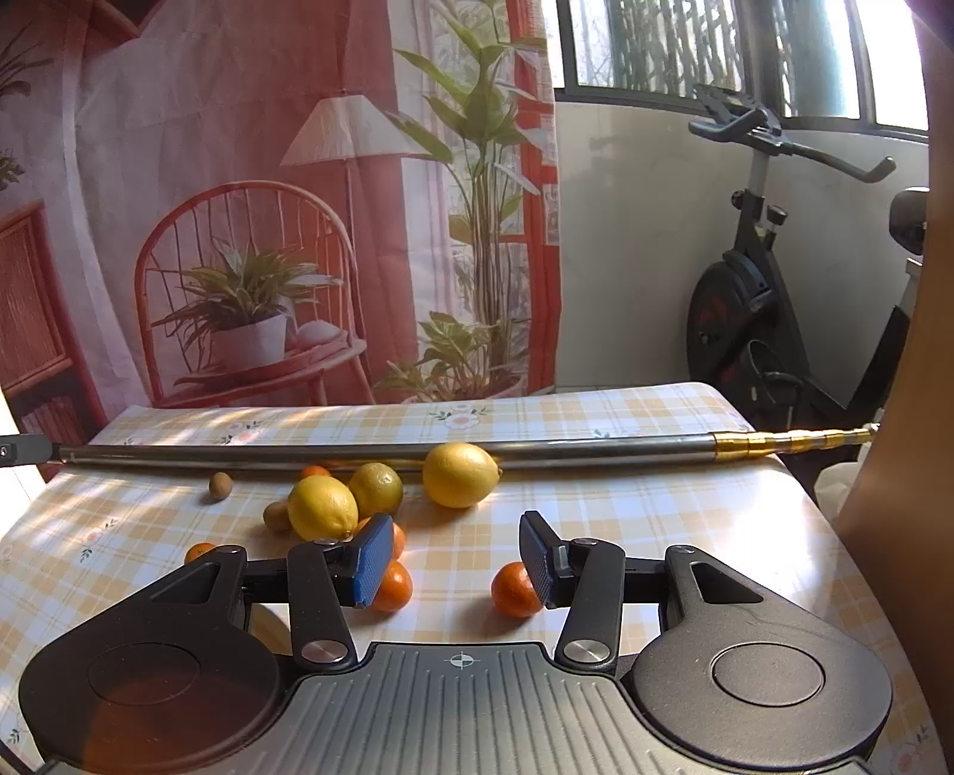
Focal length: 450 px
To fit around the yellow-green round fruit seen at (462, 474), the fingers should spread 6 centimetres.
From the lens, the smaller orange seen at (511, 590) is about 27 centimetres away.
